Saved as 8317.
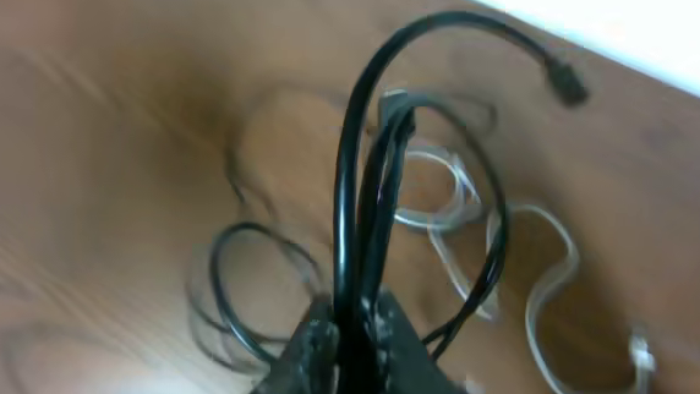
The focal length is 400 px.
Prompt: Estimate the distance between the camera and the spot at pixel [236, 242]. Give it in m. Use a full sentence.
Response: Measured from the camera, the spot at pixel [236, 242] is 0.363 m away.

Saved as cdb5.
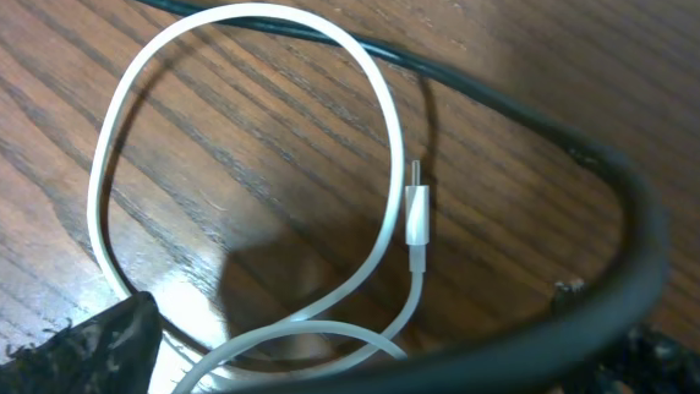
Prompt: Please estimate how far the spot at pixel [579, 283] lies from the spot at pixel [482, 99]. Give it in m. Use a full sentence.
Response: In the real scene, the spot at pixel [579, 283] and the spot at pixel [482, 99] are separated by 0.063 m, point to point.

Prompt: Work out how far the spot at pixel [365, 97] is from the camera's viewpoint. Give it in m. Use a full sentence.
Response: Seen from the camera, the spot at pixel [365, 97] lies at a depth of 0.124 m.

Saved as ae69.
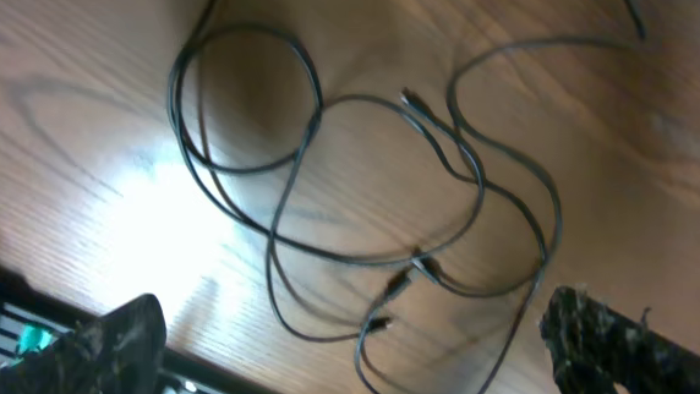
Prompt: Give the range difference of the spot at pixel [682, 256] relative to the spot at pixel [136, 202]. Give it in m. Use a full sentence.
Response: In this image, the spot at pixel [682, 256] is behind the spot at pixel [136, 202] by roughly 0.055 m.

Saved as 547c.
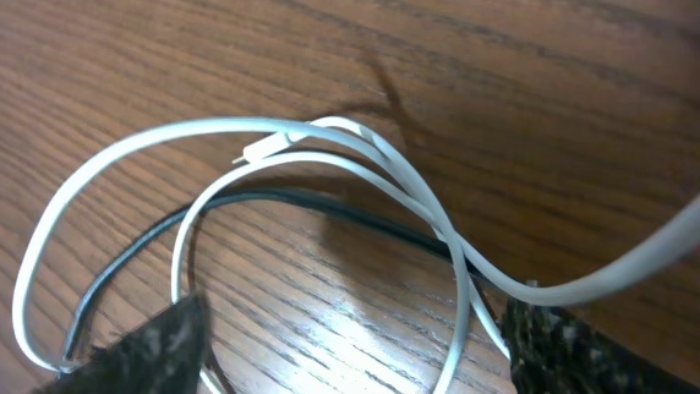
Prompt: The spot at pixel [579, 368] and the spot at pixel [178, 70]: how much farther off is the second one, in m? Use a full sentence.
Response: From the camera, the spot at pixel [178, 70] is more distant than the spot at pixel [579, 368] by 0.086 m.

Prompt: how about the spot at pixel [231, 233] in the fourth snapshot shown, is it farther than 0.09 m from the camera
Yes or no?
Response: Yes

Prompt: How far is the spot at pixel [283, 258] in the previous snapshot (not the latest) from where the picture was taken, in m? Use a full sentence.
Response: In camera coordinates, the spot at pixel [283, 258] in the previous snapshot (not the latest) has a depth of 0.372 m.

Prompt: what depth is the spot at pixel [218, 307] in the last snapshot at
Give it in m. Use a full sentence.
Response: The spot at pixel [218, 307] in the last snapshot lies at roughly 0.145 m from the camera.

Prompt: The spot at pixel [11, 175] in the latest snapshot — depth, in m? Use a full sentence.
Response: Seen from the camera, the spot at pixel [11, 175] in the latest snapshot lies at a depth of 0.185 m.

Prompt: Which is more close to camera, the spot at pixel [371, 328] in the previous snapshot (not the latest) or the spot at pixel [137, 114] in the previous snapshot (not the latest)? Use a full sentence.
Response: Looking at the spot at pixel [371, 328] in the previous snapshot (not the latest) and the spot at pixel [137, 114] in the previous snapshot (not the latest), what sits nearer the lens is the spot at pixel [137, 114] in the previous snapshot (not the latest).

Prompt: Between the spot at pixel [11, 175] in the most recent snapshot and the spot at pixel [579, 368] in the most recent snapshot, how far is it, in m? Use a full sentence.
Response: Going straight from the spot at pixel [579, 368] in the most recent snapshot to the spot at pixel [11, 175] in the most recent snapshot covers 0.235 m.

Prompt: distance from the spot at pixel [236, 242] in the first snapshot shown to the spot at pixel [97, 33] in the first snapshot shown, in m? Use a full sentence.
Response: Measured in 3D, the distance from the spot at pixel [236, 242] in the first snapshot shown to the spot at pixel [97, 33] in the first snapshot shown is 0.287 m.

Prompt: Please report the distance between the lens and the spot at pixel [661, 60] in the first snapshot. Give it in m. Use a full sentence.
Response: The camera is separated from the spot at pixel [661, 60] in the first snapshot by 0.447 m.

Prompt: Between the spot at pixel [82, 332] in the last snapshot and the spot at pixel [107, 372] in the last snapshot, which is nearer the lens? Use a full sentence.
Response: Of the spot at pixel [107, 372] in the last snapshot and the spot at pixel [82, 332] in the last snapshot, the lower depth value goes to the spot at pixel [107, 372] in the last snapshot.

